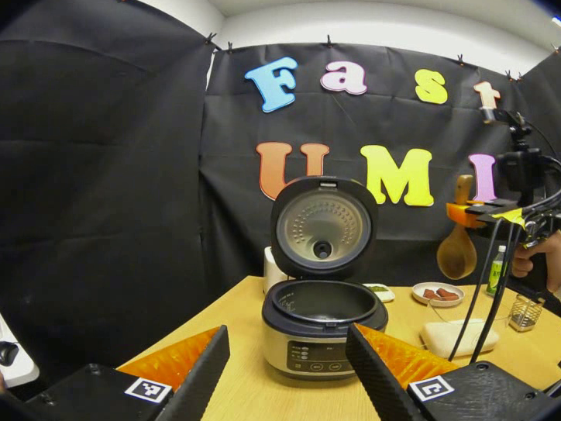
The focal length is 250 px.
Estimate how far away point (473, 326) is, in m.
0.40
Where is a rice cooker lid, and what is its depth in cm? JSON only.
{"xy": [325, 203], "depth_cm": 47.6}
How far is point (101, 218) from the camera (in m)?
0.62
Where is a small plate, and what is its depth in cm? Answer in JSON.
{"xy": [421, 287], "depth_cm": 81.8}
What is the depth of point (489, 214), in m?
0.23
